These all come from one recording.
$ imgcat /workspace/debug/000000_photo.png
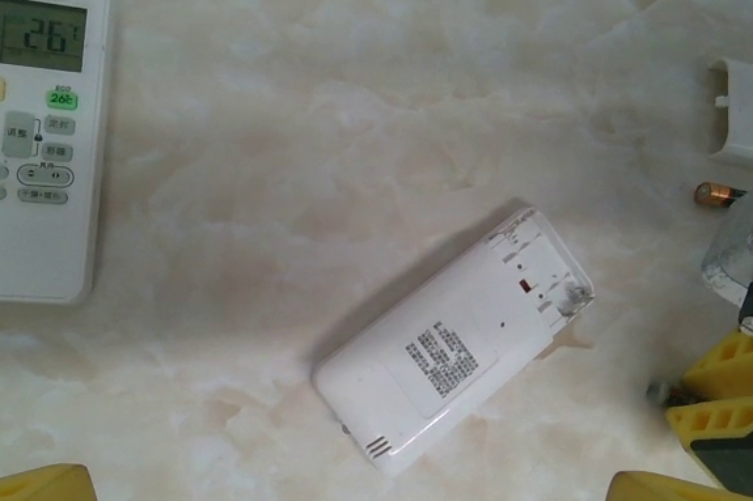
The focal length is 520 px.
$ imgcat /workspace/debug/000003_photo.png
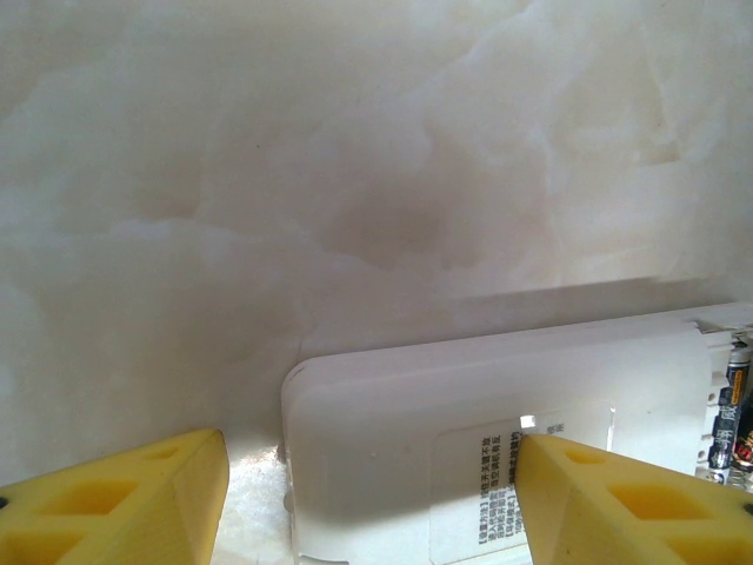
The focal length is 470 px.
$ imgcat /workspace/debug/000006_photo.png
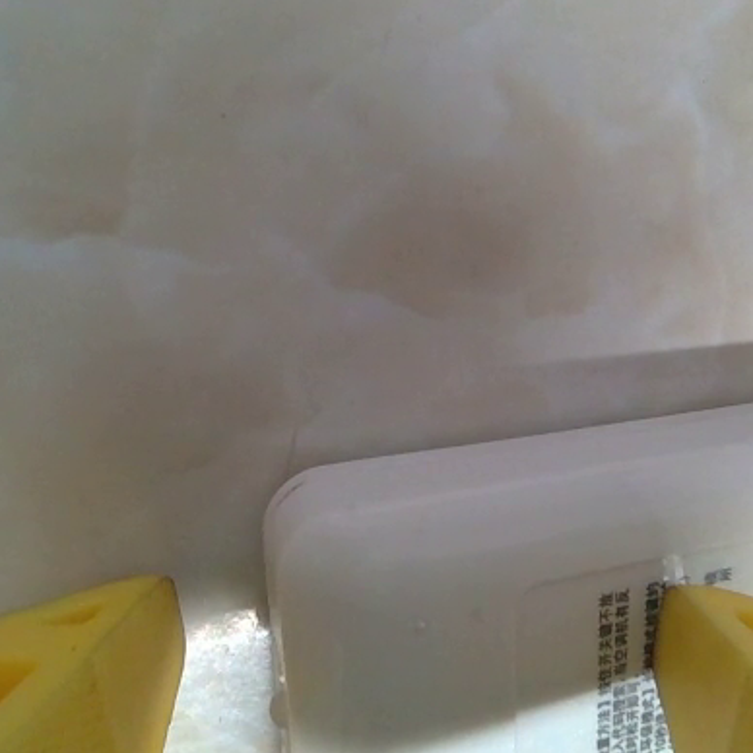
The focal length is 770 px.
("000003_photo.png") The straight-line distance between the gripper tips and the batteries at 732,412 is 0.09 m.
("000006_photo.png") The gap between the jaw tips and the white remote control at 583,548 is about 0.02 m.
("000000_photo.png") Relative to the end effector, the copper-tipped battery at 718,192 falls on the right.
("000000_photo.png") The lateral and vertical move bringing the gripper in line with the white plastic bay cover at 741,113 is 0.21 m right and 0.05 m up.
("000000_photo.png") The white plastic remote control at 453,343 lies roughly 0.12 m from the fingertips.
